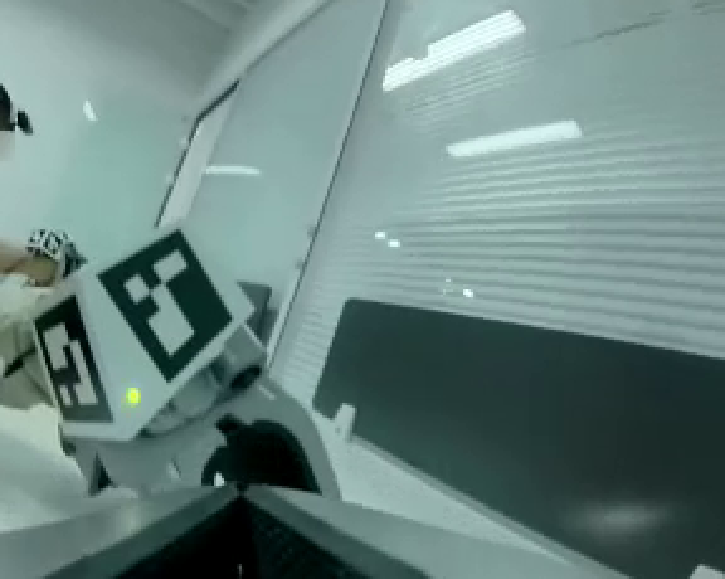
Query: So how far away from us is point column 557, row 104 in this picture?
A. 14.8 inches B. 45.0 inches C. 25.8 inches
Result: C. 25.8 inches
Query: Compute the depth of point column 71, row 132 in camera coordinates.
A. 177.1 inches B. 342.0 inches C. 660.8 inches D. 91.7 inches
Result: D. 91.7 inches
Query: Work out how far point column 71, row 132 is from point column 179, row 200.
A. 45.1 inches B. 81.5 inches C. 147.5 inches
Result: A. 45.1 inches
